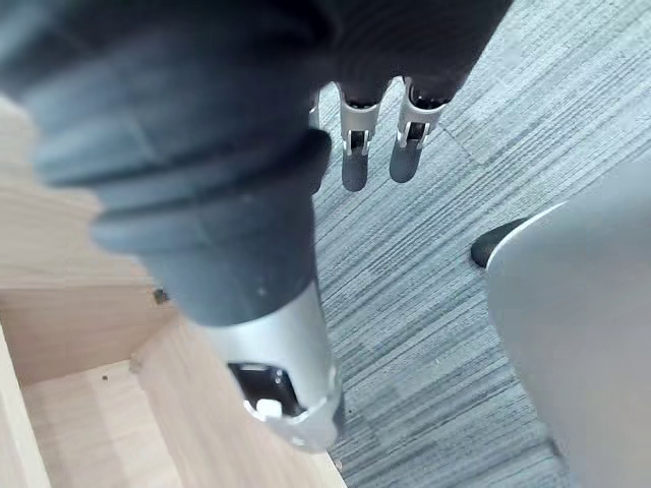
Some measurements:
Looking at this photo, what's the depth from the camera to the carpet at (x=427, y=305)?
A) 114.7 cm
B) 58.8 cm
B
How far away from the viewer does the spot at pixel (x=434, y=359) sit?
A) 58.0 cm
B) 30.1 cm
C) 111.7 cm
A
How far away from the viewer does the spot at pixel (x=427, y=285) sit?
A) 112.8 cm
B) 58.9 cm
B
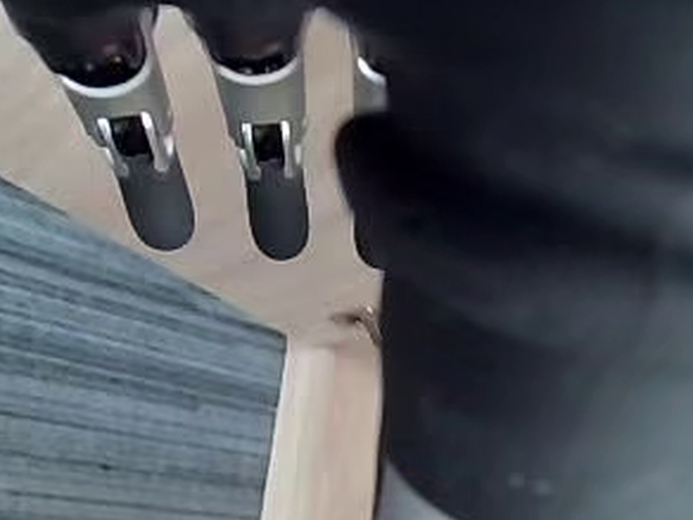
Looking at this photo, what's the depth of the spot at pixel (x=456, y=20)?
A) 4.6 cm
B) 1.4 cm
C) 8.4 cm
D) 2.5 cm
A
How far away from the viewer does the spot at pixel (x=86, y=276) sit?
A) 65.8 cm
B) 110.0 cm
A
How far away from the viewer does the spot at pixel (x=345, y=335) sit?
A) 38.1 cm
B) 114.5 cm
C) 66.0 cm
C
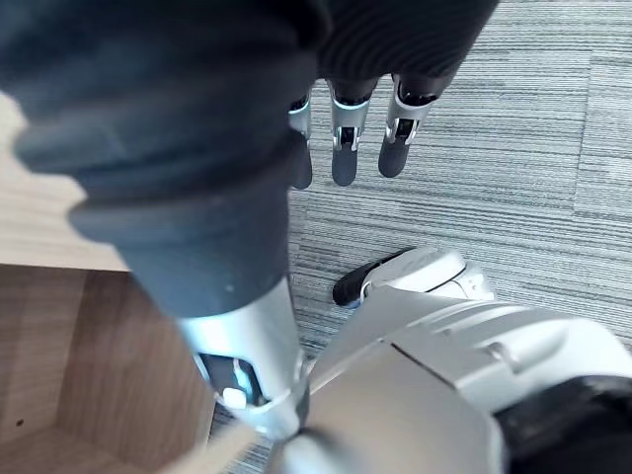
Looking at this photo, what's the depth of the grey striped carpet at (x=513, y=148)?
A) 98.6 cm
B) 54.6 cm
B
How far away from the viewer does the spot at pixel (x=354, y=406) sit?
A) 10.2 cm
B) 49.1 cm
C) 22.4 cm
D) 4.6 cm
A
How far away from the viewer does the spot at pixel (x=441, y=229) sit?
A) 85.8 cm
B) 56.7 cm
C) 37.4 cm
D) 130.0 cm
B
